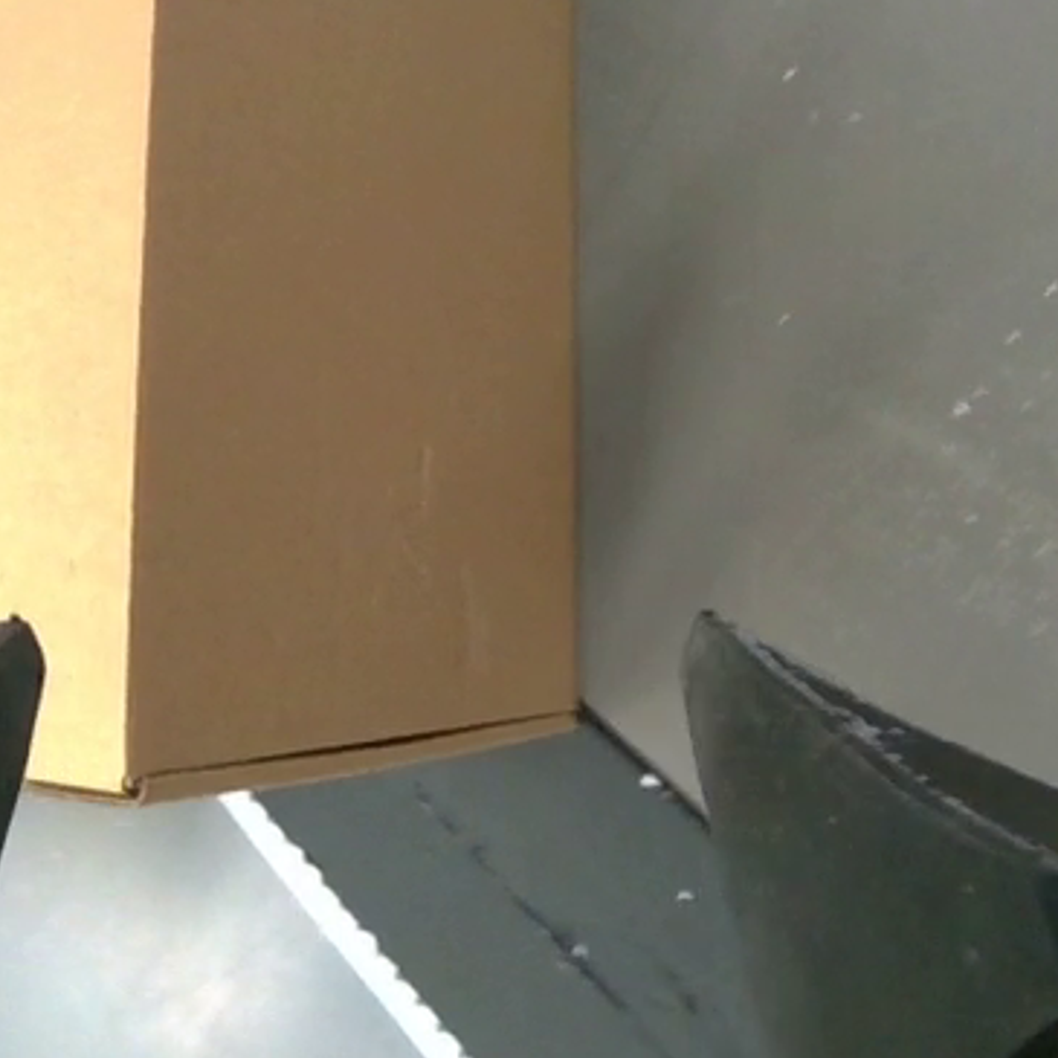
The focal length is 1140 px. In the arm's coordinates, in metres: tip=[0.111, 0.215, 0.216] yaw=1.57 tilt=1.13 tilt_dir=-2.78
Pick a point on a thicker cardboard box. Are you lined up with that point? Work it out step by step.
Thicker cardboard box: at (256, 334)
Where the gripper would land if lowered straight down: (820, 643)
Gap right in the picture: about -0.072 m
Gap up in the picture: about 0.066 m
Picture right, in the arm's axes = (cos(yaw), sin(yaw)) = (cos(1.57), sin(1.57)) = (0.001, 1.000)
Picture up, in the arm's axes = (-sin(yaw), cos(yaw)) = (-1.000, 0.001)
Move = gap right * picture right + gap up * picture up = -0.072 * (0.001, 1.000) + 0.066 * (-1.000, 0.001) = (-0.066, -0.072) m
Target = tip + move = (0.111, 0.215) + (-0.066, -0.072) = (0.045, 0.143) m
Length of the move = sqrt((-0.066)^2 + (-0.072)^2) = 0.098 m
Lined up (within 0.02 m)? 0.098 >= 0.02, so no
